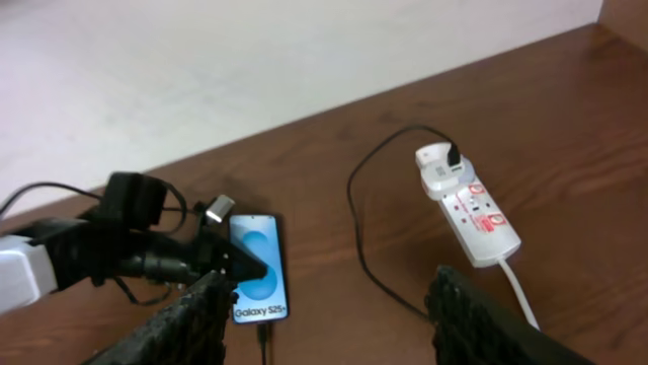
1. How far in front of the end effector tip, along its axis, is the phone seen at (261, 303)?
0.265 m
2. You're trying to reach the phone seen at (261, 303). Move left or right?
left
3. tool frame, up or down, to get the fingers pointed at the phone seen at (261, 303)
down
